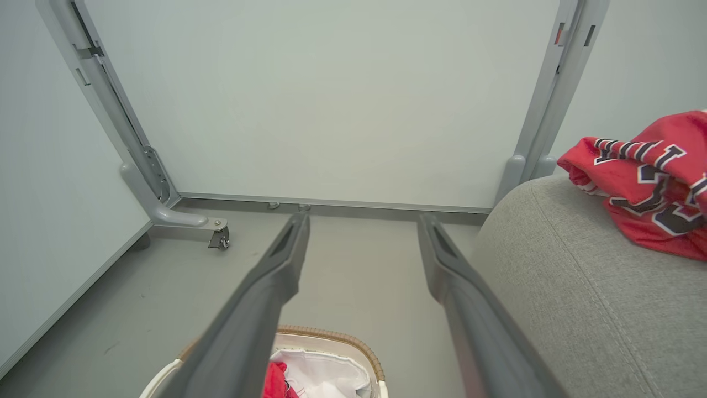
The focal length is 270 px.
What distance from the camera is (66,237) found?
1.584 feet

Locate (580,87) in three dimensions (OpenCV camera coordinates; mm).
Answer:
(421, -206, 483)

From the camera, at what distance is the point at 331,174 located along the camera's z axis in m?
0.673

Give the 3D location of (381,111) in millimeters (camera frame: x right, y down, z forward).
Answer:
(60, -181, 564)

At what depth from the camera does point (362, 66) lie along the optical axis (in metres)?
0.517

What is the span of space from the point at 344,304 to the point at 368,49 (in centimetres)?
50.1

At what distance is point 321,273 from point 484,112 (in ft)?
1.598

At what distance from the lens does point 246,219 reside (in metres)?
0.784

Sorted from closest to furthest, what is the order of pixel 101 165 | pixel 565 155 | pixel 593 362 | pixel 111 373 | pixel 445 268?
pixel 445 268 → pixel 593 362 → pixel 565 155 → pixel 111 373 → pixel 101 165

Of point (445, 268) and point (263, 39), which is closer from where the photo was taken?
point (445, 268)

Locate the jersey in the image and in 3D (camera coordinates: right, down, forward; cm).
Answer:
(646,182), at (25.2, -1.3, 22.1)

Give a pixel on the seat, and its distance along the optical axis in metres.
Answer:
(580, 288), 0.231 metres

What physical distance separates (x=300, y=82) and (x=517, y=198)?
0.447m

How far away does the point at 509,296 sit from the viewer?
30.0 centimetres

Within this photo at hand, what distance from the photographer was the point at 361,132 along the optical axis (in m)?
0.598

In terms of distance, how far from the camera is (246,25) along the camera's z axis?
495 mm

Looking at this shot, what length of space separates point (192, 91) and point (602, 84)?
819 millimetres

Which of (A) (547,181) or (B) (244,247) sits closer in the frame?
(A) (547,181)

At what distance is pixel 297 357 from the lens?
394 mm
